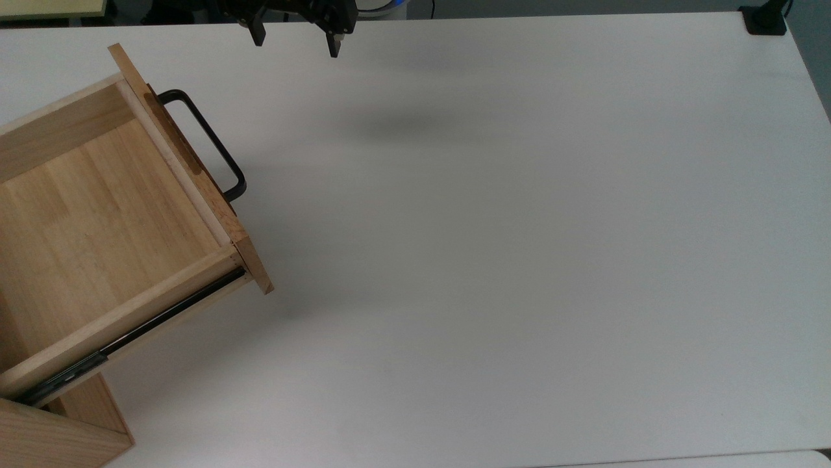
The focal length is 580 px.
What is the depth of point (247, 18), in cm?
63.6
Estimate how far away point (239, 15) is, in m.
0.635
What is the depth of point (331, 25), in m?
0.621
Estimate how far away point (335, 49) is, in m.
0.660
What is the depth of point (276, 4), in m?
0.609
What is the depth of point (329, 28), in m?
0.623
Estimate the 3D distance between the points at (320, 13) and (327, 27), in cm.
1.6
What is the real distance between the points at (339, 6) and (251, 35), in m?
0.131
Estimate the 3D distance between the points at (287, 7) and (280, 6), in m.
0.008
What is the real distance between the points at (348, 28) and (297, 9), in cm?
5.6
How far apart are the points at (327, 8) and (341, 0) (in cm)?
4.6
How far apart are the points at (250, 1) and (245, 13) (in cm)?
2.8
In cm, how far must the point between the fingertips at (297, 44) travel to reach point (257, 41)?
4.6
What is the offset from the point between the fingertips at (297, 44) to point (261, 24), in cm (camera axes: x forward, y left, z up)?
-0.6, 4.1, 2.1
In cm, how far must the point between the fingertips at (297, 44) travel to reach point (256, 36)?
4.7
